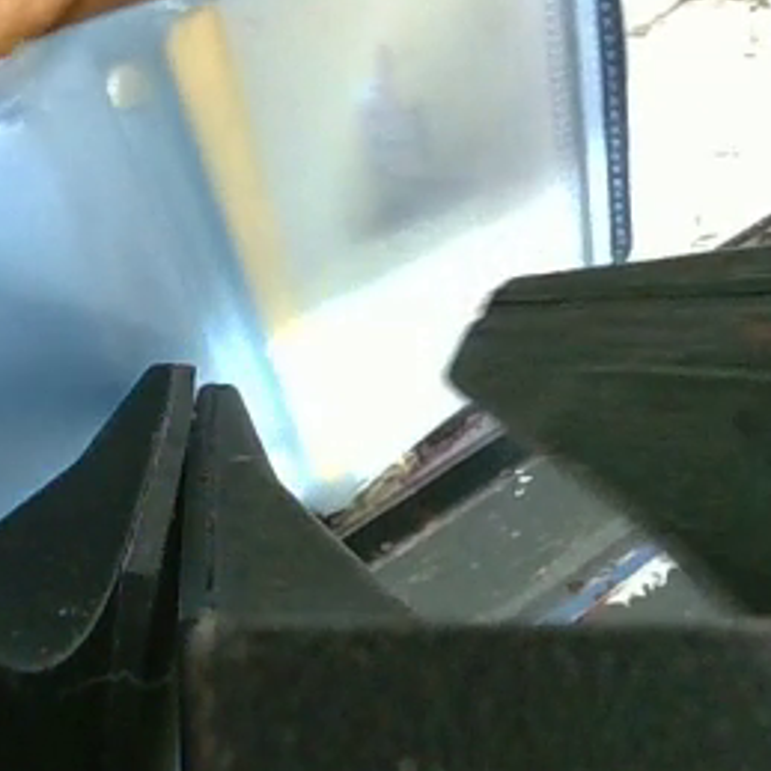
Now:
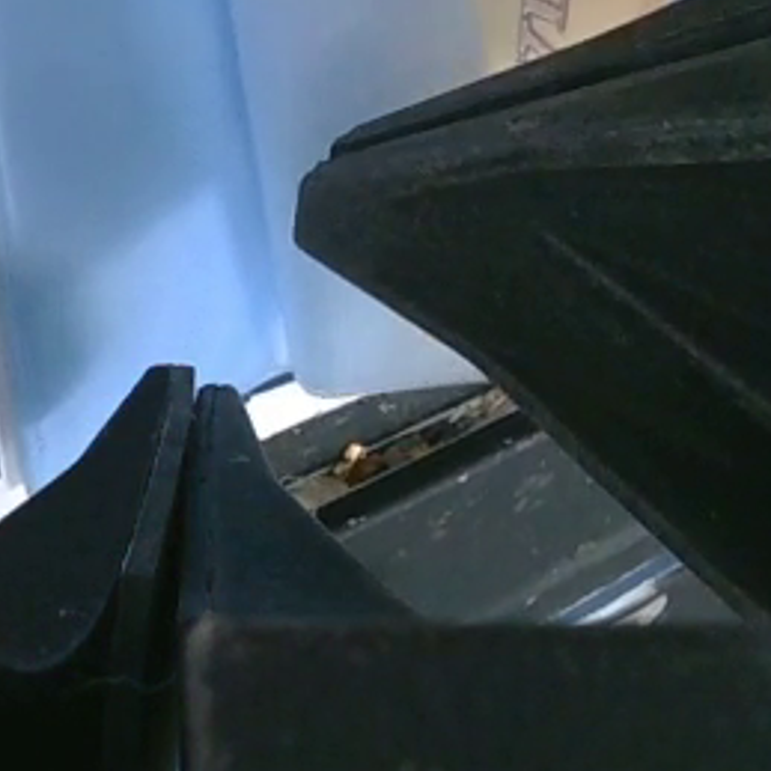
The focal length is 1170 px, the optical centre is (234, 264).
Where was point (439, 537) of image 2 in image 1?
hidden
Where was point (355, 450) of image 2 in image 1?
hidden
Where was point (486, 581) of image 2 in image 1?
hidden
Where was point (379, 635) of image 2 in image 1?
on the gripper
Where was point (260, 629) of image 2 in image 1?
on the gripper
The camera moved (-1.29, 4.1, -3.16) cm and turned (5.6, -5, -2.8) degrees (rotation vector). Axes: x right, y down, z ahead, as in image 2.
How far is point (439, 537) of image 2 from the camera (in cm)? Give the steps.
In image 1: hidden, so can't triangulate
Depth ≈ 24.9 cm
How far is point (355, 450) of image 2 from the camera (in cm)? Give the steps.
In image 1: hidden, so can't triangulate
Depth ≈ 24.3 cm
